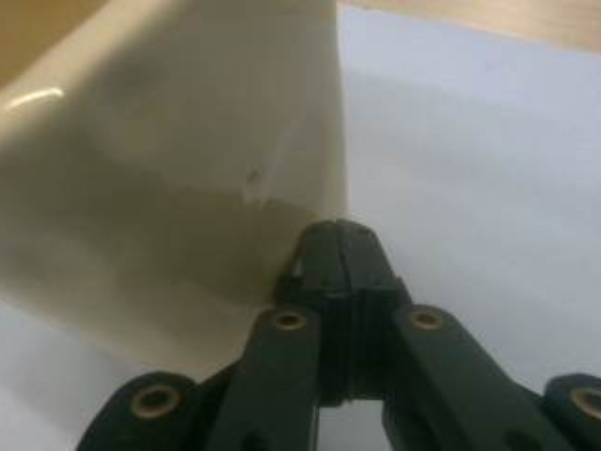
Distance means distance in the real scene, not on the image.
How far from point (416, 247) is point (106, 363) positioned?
0.380 ft

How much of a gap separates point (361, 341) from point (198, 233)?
0.039 meters

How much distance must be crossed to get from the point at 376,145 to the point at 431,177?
1.09 inches

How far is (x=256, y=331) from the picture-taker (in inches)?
2.69

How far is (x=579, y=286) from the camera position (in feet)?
0.437

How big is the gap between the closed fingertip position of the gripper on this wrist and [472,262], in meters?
0.060

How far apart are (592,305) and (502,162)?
0.062 meters

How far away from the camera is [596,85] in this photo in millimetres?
180

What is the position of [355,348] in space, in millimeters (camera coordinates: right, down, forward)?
(11, 24, 79)

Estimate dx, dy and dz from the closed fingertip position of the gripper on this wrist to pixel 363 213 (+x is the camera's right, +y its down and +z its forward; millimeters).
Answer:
(16, -11, 46)

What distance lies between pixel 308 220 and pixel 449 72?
123 mm

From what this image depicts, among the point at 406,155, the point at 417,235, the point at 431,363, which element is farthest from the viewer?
the point at 406,155

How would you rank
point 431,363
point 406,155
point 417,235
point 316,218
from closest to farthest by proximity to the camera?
point 431,363 < point 316,218 < point 417,235 < point 406,155

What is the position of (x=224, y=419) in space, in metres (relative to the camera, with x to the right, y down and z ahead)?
(-0.009, 0.024, 0.051)

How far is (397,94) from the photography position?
191mm

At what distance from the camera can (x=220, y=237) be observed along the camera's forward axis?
3.43 inches

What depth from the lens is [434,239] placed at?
0.149 meters

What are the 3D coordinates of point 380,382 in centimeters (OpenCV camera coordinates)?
(1.5, 3.0, 7.9)

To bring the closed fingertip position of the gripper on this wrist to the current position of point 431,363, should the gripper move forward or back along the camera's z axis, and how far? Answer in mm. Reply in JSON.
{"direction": "back", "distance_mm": 52}

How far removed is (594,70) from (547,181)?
0.236 feet

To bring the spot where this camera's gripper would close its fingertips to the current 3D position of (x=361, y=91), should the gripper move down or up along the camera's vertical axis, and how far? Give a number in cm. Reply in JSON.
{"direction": "up", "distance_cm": 7.1}

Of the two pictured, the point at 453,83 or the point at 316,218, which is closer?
the point at 316,218

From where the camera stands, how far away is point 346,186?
16.3 centimetres

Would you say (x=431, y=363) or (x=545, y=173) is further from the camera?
(x=545, y=173)

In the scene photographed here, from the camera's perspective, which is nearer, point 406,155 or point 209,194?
point 209,194

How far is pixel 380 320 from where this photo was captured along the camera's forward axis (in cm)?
7.8

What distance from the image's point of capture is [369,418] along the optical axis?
0.395 ft
